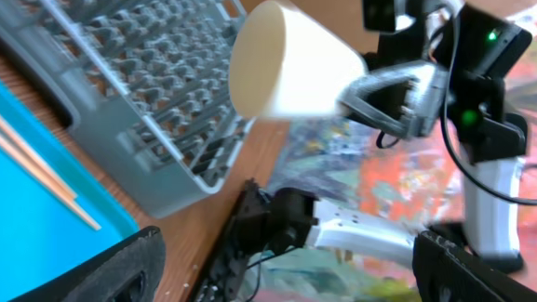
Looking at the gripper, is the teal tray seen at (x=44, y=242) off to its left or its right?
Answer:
left
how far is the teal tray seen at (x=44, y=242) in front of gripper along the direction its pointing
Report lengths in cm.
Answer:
14.8 cm
